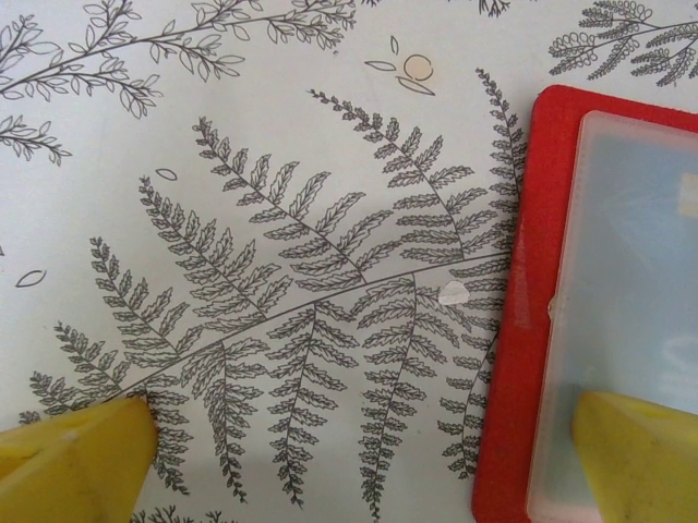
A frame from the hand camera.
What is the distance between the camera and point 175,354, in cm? About 9.7 centimetres.
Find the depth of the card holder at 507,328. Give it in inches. About 3.9 inches.
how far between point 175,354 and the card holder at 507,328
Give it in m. About 0.077 metres.
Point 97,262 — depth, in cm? About 9.9 centimetres.
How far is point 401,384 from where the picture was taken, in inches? About 3.9 inches.
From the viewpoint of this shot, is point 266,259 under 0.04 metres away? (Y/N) N.
